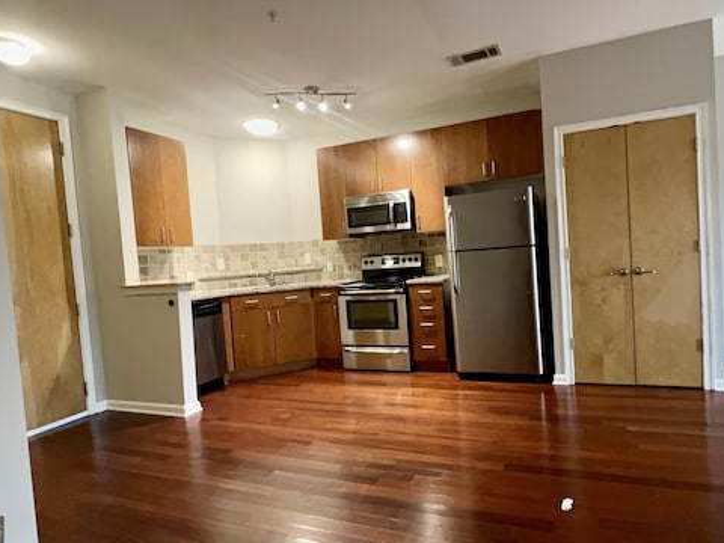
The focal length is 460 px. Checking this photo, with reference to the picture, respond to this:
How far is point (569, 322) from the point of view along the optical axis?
11.3ft

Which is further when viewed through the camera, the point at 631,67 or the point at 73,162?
the point at 73,162

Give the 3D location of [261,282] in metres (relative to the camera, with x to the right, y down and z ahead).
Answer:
(-1.11, 0.13, 5.34)

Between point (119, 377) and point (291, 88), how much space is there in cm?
268

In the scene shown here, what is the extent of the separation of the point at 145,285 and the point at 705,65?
4.24m

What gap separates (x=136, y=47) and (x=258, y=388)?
276 centimetres

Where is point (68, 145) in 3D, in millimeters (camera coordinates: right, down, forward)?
(-2213, -958, 3759)

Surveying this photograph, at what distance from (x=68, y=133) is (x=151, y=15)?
5.27ft

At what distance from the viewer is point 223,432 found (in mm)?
3160

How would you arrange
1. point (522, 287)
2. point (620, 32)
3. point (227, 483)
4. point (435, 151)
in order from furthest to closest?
1. point (435, 151)
2. point (522, 287)
3. point (620, 32)
4. point (227, 483)

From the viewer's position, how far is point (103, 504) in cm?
232

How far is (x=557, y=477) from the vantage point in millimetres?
2098

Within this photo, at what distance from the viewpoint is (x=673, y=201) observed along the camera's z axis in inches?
120

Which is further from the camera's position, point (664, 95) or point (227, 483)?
point (664, 95)

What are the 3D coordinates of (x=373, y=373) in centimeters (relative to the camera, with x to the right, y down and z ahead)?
(12, 98, 447)

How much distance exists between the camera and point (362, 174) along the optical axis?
4837 mm

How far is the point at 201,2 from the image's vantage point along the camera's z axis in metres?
2.50

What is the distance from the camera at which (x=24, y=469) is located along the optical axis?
1.63 m

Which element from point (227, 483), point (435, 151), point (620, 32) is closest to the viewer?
point (227, 483)

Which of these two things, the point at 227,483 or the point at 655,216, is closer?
the point at 227,483

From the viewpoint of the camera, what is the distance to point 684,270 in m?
3.06

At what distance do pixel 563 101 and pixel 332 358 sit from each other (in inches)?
125

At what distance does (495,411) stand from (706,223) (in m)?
1.93
